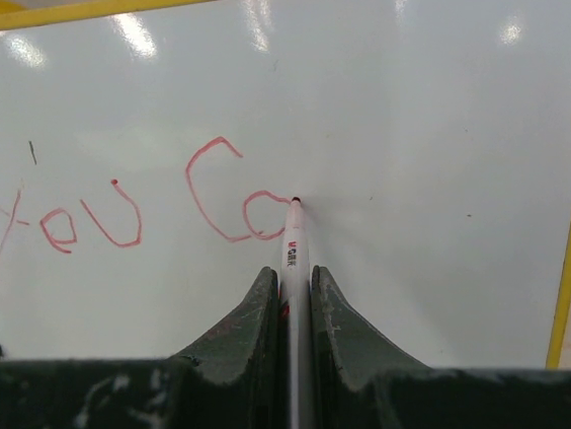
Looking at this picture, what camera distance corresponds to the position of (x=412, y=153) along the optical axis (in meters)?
0.183

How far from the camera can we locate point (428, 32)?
16.0cm

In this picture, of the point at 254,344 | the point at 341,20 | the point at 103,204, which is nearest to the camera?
the point at 254,344

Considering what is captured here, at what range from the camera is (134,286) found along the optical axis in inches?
9.43

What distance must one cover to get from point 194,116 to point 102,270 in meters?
0.104

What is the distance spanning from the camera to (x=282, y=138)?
0.619 ft

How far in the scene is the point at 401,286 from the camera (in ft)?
0.704

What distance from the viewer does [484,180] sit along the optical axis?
183 millimetres

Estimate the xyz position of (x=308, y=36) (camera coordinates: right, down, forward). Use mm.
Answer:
(9, -68, 167)

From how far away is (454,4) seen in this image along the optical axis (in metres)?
0.155

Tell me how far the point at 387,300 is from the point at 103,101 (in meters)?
0.162

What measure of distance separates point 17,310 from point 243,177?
0.164 metres

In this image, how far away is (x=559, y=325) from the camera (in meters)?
0.210

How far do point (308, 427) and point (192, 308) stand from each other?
16.3 cm

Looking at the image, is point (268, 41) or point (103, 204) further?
point (103, 204)

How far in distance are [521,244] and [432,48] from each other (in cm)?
9.8

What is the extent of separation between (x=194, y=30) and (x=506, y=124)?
0.129 meters

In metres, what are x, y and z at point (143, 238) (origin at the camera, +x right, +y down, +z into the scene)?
(-0.071, 0.012, 0.224)

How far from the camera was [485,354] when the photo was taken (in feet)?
0.746

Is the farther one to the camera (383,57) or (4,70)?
(4,70)

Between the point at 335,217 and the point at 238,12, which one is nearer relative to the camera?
the point at 238,12

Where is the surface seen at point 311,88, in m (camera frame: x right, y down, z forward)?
(0.011, -0.051, 0.177)

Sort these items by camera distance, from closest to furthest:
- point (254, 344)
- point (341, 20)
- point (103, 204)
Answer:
point (254, 344)
point (341, 20)
point (103, 204)
